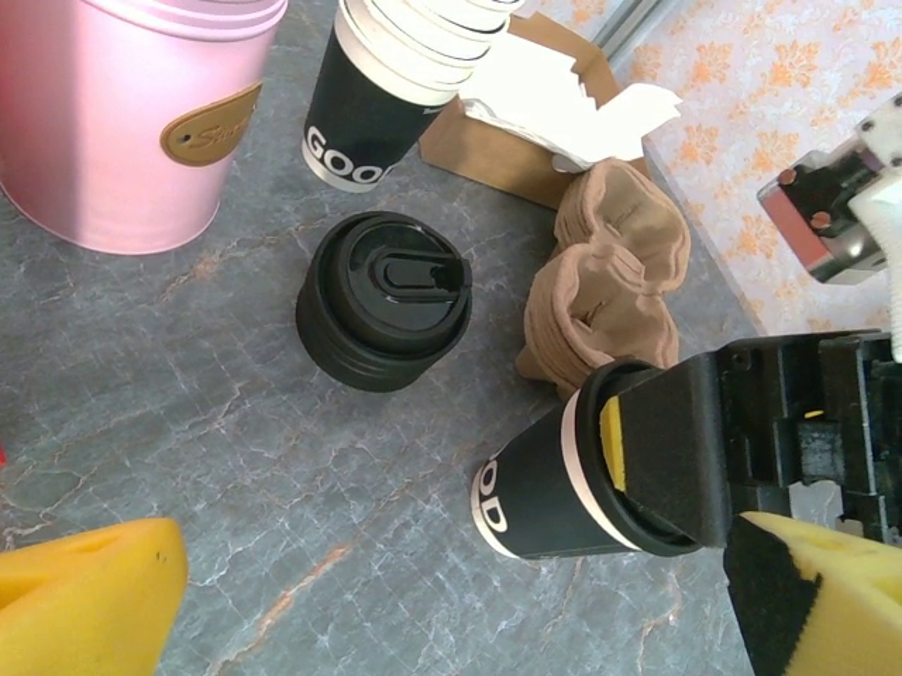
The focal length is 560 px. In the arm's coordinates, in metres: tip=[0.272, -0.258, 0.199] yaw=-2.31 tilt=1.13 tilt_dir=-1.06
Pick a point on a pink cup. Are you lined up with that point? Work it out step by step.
Pink cup: at (130, 95)
Where the gripper would land if it went straight down: (209, 636)
Error right in the image ≈ -0.089 m
Error up in the image ≈ 0.165 m
Image right, in the arm's axes = (cos(yaw), sin(yaw)) = (cos(-2.31), sin(-2.31)) = (-0.674, -0.739)
Image up, in the arm's axes = (-sin(yaw), cos(yaw)) = (0.739, -0.674)
Move = error right * image right + error up * image up = -0.089 * (-0.674, -0.739) + 0.165 * (0.739, -0.674) = (0.182, -0.045) m
Target = tip + move = (0.272, -0.258) + (0.182, -0.045) = (0.454, -0.303) m
Length of the move = sqrt(0.182^2 + (-0.045)^2) = 0.187 m
Lined up (within 0.02 m)? 0.187 >= 0.02, so no
